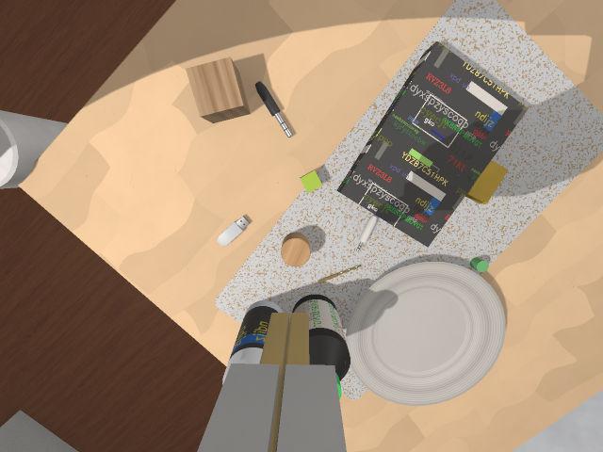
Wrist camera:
I need the actual distance from the bottle seen at <325, 334> to the block seen at <311, 181>, not the on-screen one. Answer in a sentence.

The vector from the bottle seen at <325, 334> to the block seen at <311, 181> has a length of 164 millimeters.

How far from the camera would you say the cube seen at <218, 90> is? Answer in a sentence.

The distance between the lens and the cube seen at <218, 90> is 272 millimeters.

Report the depth value at the block seen at <311, 181>. Answer in a sentence.

The camera depth at the block seen at <311, 181> is 315 millimeters.

How far is the cylinder seen at <295, 250> located from the spot at <585, 319>? Answer in a sentence.

Taking depth into account, the cylinder seen at <295, 250> and the spot at <585, 319> are 414 millimeters apart.

Between the bottle seen at <325, 334> and the cylinder seen at <295, 250>, which is further from where the shot was taken? Answer in a sentence.

Given the cylinder seen at <295, 250> and the bottle seen at <325, 334>, the farther one from the lens is the cylinder.

What is the direct line distance between the cube seen at <218, 90> and the plug seen at <233, 231>? Answer in a sentence.

The real-world distance between the cube seen at <218, 90> and the plug seen at <233, 231> is approximately 154 millimeters.

